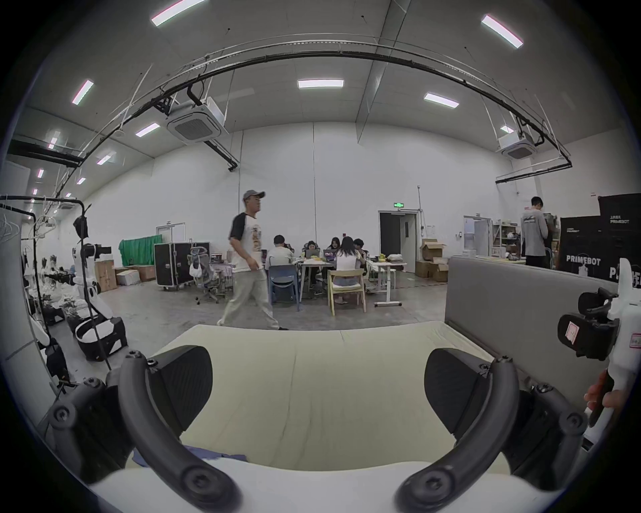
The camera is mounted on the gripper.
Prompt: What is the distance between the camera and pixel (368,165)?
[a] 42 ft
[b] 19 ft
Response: b

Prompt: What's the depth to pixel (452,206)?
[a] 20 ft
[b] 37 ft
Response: a

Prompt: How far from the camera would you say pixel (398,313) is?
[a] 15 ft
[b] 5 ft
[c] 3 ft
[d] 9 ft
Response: d

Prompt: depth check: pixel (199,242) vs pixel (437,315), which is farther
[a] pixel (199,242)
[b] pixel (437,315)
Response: a

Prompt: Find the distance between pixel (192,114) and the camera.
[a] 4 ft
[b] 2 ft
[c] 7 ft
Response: c

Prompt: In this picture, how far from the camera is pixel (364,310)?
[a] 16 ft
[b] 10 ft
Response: b

